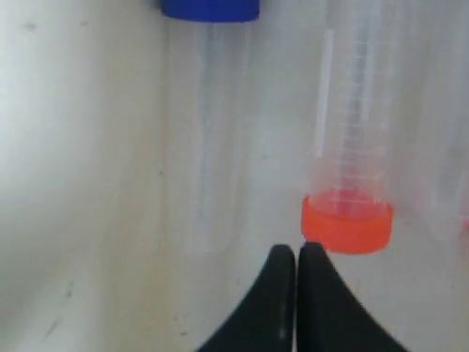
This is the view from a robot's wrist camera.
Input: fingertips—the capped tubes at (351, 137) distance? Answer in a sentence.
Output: Measured from the fingertips, the capped tubes at (351, 137) is 8.2 centimeters away.
